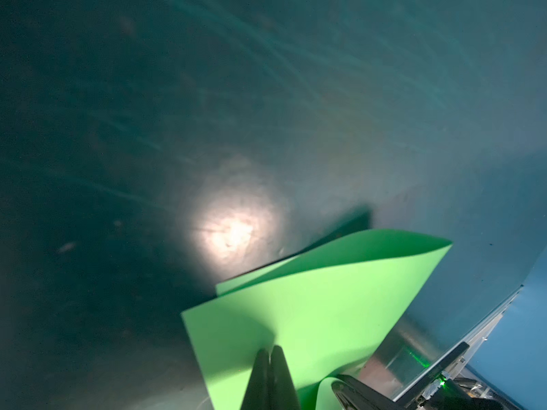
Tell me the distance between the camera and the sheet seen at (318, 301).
9.0 centimetres
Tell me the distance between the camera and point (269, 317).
8.2 centimetres
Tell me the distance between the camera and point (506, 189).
15.5 centimetres
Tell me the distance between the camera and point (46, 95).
3.5 centimetres
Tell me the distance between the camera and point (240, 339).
8.0 centimetres
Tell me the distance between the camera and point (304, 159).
6.3 centimetres
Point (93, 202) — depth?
4.3 centimetres
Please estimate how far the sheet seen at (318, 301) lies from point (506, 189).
15.9 centimetres
